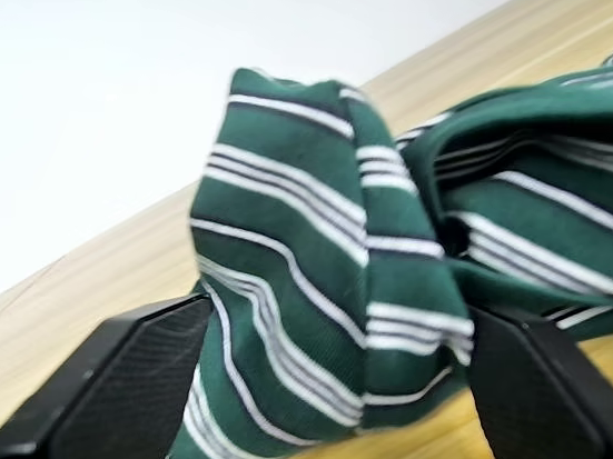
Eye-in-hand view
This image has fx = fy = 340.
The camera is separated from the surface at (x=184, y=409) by 80 millimeters.
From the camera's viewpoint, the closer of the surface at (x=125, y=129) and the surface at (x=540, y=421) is the surface at (x=540, y=421).
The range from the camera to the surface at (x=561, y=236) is 94 millimeters.
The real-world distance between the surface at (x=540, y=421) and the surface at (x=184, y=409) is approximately 77 millimeters.
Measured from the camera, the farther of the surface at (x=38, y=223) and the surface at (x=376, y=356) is the surface at (x=38, y=223).
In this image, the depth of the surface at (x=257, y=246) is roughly 101 millimeters.
